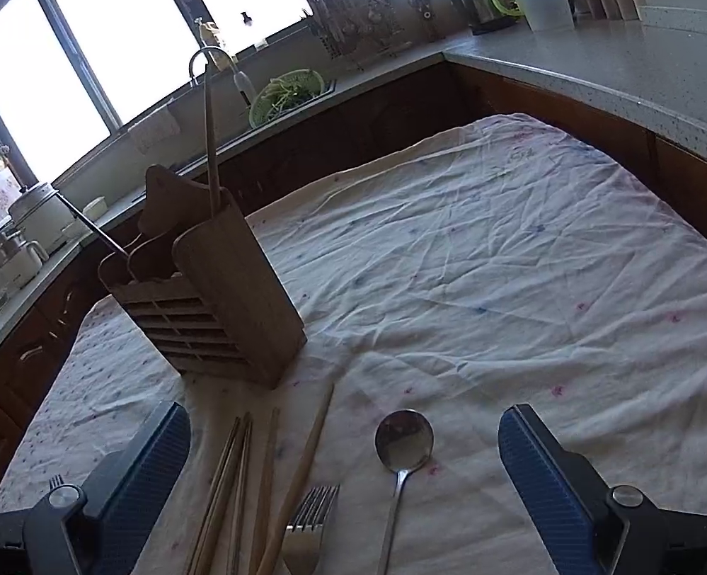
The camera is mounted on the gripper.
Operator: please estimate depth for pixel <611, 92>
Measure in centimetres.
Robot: 38.6 centimetres or so.
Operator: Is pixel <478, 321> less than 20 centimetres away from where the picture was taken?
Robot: No
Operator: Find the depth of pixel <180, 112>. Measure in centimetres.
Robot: Around 168.9 centimetres.
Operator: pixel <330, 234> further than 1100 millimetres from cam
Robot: No
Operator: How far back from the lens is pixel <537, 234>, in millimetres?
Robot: I'd say 336 millimetres.
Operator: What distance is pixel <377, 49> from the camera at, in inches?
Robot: Approximately 57.6 inches.
